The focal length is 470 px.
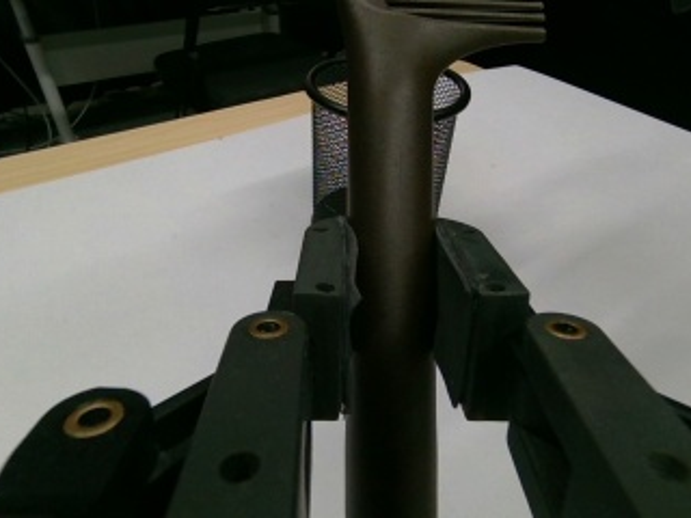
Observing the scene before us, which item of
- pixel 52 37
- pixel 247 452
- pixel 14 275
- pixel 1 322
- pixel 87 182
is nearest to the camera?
pixel 247 452

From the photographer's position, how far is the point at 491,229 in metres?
0.321

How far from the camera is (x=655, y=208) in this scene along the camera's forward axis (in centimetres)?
35.1

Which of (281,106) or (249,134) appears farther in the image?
(281,106)

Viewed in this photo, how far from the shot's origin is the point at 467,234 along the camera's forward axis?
89 millimetres

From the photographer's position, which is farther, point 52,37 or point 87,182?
point 52,37

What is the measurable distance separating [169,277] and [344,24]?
214 mm

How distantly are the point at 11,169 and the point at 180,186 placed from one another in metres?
0.163

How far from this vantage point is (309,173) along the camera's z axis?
0.370 m

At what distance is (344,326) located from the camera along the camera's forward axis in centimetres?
7.4

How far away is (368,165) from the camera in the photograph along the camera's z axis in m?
0.089

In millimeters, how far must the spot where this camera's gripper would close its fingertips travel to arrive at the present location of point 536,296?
193

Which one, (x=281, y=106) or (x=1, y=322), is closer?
(x=1, y=322)

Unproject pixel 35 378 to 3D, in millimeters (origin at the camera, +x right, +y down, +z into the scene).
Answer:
(-145, 56, 223)

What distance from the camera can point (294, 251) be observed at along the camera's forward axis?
298 millimetres

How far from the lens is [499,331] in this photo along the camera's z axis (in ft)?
0.235

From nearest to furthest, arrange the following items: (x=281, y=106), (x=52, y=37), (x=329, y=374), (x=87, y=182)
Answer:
(x=329, y=374) < (x=87, y=182) < (x=281, y=106) < (x=52, y=37)

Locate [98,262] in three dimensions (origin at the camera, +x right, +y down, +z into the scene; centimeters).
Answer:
(-14.8, 0.2, 28.5)

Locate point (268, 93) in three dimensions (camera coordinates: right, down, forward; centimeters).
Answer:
(-16.6, -36.0, 102.6)

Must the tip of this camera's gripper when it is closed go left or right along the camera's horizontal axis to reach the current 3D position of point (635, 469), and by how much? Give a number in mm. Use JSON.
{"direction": "right", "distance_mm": 16}

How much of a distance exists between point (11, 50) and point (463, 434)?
175.5 cm

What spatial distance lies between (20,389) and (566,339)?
0.790 ft

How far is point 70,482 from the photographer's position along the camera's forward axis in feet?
0.161

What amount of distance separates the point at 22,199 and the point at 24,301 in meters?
0.107

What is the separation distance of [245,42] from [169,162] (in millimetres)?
1035

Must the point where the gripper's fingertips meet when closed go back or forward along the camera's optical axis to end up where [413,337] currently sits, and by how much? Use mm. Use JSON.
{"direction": "back", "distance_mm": 23}

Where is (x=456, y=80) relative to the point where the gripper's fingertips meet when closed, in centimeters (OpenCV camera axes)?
(5.0, -10.4, 15.4)
